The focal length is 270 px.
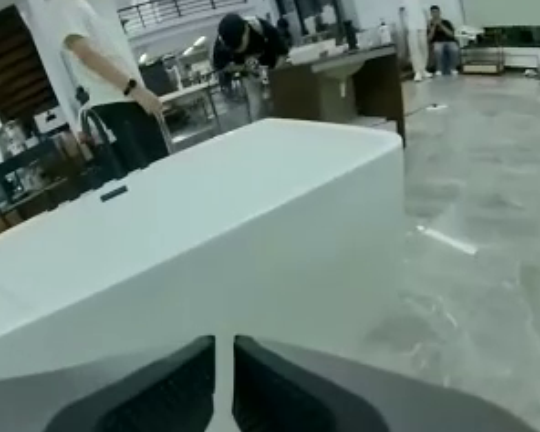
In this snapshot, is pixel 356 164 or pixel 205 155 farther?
pixel 205 155

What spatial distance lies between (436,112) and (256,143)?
2.60 metres

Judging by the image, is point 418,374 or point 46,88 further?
point 46,88

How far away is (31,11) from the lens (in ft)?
7.24

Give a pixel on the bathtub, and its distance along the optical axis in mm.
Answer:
(166, 232), 520 mm

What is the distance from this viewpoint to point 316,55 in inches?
57.62

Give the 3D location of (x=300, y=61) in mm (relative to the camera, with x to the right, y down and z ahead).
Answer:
(201, -914, 1514)

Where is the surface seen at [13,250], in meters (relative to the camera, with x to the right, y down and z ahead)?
(-0.815, 0.125, 0.658)

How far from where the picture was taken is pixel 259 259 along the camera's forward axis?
0.53 metres

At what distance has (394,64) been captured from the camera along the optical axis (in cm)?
171.6

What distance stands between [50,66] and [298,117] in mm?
3456

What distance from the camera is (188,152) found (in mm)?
1097

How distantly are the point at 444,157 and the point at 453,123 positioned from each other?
0.81 metres

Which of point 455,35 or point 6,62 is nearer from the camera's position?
point 6,62

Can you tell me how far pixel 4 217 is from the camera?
2295 mm

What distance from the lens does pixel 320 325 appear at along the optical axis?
721 millimetres

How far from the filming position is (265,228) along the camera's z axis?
0.51 meters

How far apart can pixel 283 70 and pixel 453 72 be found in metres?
4.40
